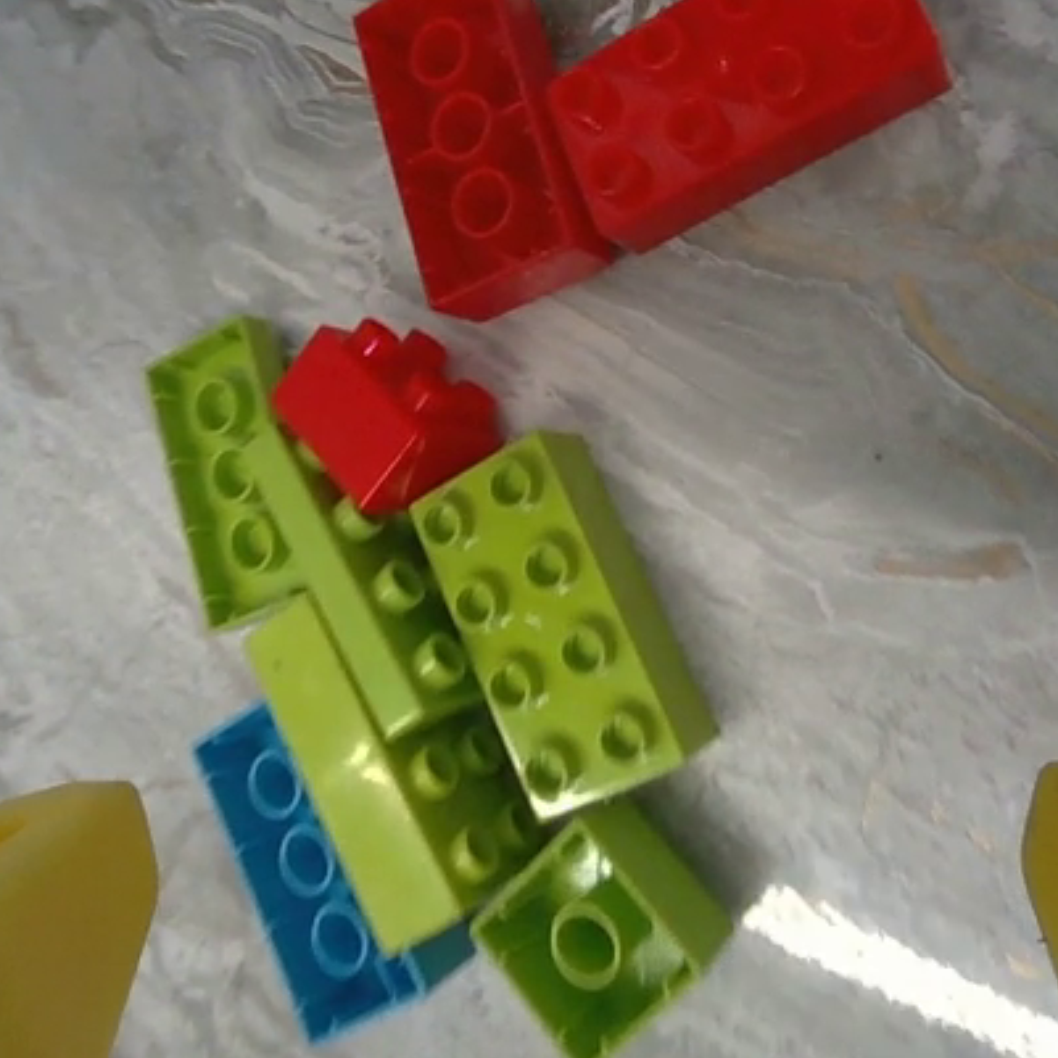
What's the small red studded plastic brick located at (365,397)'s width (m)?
Roughly 0.036 meters.
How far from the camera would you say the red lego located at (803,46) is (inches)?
I'd estimate 6.7 inches.
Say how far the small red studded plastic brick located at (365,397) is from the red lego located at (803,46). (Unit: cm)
roughly 9.7 centimeters
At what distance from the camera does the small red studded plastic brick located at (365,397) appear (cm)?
I'd say 18.9 centimeters.
